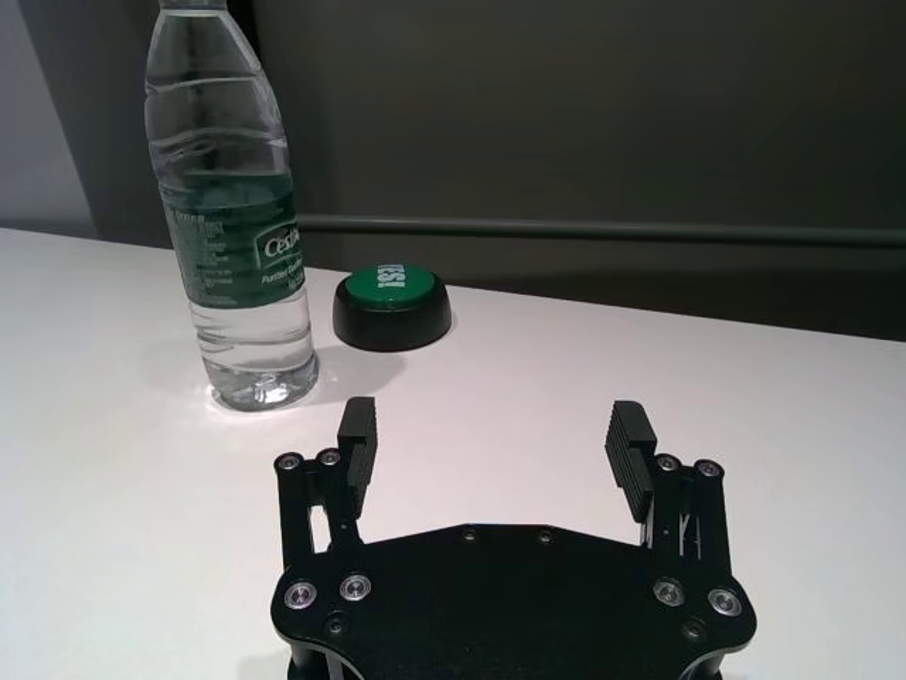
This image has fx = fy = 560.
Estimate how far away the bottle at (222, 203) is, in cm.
25.6
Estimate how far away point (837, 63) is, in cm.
70.0
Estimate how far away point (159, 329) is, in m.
0.40
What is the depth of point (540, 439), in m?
0.29
